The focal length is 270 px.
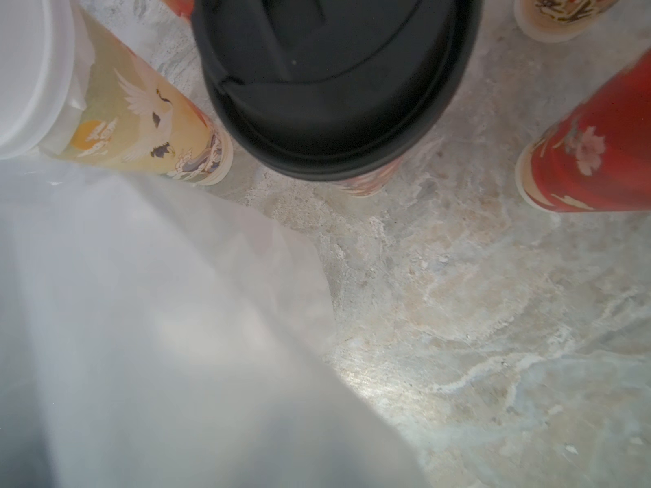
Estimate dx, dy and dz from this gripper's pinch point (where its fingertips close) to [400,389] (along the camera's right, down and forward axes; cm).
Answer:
(7.1, 7.3, 15.6)

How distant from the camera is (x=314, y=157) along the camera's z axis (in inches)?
3.74

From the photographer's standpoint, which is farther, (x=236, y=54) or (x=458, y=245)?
(x=458, y=245)

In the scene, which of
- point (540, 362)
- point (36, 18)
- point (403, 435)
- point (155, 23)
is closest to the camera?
point (36, 18)

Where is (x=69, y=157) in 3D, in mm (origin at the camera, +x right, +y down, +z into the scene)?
(-141, -44, 145)

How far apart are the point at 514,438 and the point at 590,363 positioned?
82 millimetres

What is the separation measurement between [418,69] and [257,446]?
104mm

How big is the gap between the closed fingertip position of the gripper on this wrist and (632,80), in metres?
0.17

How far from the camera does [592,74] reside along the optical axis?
21.8cm

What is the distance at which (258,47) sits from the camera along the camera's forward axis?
84 millimetres

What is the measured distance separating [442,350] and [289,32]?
0.25 metres

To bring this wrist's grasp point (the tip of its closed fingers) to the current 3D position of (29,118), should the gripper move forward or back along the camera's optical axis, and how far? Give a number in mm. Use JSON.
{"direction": "forward", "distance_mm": 22}

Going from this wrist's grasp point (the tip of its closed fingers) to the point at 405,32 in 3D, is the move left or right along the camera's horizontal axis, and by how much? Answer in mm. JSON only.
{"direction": "right", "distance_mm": 25}

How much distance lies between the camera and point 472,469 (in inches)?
9.46

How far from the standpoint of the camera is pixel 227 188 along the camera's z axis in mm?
283

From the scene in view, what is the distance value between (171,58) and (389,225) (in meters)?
0.29

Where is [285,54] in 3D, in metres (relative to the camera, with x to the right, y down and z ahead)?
(-0.012, -0.054, 0.082)

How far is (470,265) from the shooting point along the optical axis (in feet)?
0.78

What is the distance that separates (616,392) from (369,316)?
19.2cm

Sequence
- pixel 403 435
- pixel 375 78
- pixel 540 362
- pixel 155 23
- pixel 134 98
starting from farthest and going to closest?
pixel 155 23
pixel 403 435
pixel 540 362
pixel 134 98
pixel 375 78

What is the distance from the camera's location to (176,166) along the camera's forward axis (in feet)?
0.70

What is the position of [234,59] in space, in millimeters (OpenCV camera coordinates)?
(-29, -54, 85)

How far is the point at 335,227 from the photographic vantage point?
0.861 feet

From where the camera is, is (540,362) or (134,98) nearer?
(134,98)

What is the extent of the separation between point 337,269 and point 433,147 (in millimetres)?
134

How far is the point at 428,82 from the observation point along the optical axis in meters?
0.09
